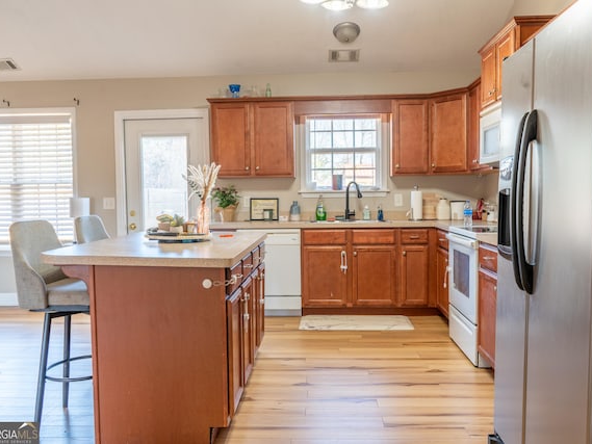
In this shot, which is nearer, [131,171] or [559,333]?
[559,333]

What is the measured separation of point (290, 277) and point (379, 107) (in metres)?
1.93

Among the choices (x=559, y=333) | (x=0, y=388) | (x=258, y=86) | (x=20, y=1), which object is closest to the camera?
(x=559, y=333)

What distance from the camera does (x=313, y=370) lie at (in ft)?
9.22

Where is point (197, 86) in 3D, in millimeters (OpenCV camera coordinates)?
(-1045, -1432, 4549)

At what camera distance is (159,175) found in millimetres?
4633

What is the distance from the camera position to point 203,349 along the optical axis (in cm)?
186

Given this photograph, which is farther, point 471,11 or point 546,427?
point 471,11

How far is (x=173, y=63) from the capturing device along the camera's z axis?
4347mm

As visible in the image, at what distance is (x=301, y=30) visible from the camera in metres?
3.87

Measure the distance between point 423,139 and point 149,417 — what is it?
11.2 ft

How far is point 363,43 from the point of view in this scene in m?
4.01

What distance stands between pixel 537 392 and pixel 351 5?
2916 mm

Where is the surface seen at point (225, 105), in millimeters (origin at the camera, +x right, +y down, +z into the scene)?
(-700, -1155, 4252)

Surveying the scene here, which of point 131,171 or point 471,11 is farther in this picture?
point 131,171

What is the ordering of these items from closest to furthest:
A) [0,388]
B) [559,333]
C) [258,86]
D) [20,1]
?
1. [559,333]
2. [0,388]
3. [20,1]
4. [258,86]

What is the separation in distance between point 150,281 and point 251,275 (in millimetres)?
738

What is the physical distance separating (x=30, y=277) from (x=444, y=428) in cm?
212

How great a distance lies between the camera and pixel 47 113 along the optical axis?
464 centimetres

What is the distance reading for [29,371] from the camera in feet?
9.42

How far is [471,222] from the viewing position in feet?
12.3

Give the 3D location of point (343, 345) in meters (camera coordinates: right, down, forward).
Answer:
(0.37, 0.95, 3.27)

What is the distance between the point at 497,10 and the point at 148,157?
11.9ft
